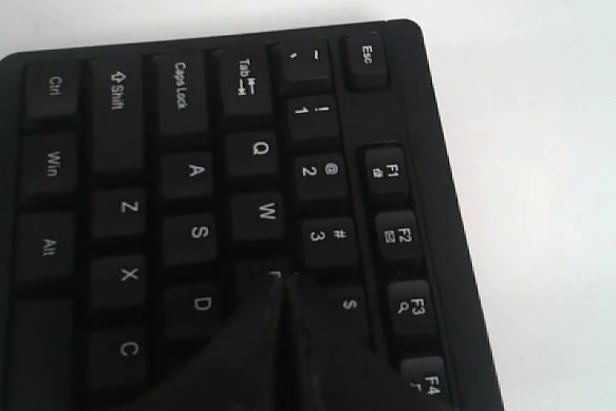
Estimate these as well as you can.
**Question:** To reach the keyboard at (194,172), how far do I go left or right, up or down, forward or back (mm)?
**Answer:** left 24 mm, then up 28 mm, then forward 39 mm

